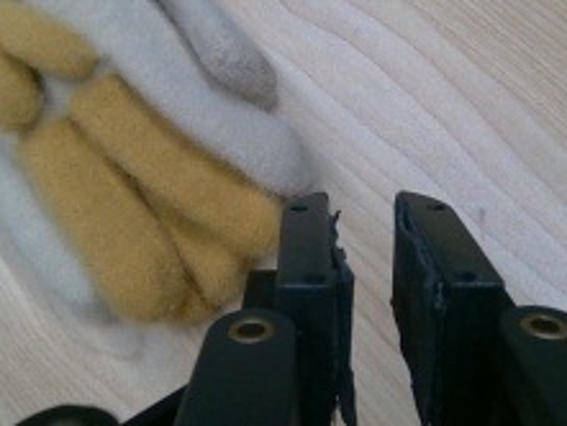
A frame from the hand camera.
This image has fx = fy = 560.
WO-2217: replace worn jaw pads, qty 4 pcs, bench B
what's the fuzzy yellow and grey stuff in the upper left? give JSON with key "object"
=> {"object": "work gloves"}
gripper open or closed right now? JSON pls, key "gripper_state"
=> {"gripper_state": "open"}
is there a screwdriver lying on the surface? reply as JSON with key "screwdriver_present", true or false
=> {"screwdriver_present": false}
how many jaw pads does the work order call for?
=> The work order calls for 4 pcs.
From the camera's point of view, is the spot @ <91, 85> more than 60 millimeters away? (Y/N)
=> Y
